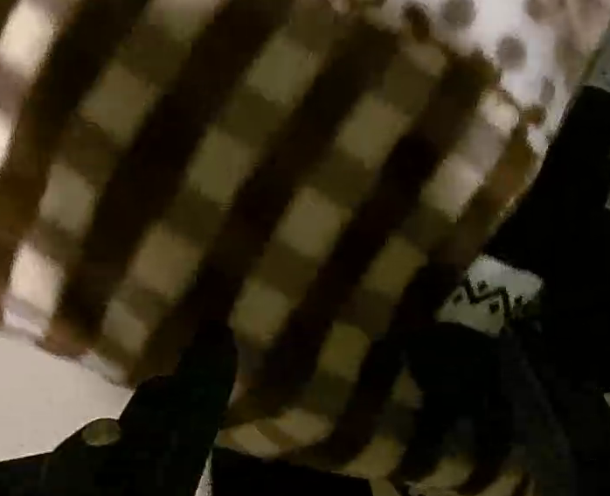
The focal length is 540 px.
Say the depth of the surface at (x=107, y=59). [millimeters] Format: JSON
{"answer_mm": 122}
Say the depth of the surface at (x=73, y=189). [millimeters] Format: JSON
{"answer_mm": 131}
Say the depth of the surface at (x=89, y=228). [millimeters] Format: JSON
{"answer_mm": 136}
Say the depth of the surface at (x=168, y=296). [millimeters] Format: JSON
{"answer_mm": 145}
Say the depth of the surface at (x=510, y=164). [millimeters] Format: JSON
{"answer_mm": 157}
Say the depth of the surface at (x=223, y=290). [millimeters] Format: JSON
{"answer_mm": 147}
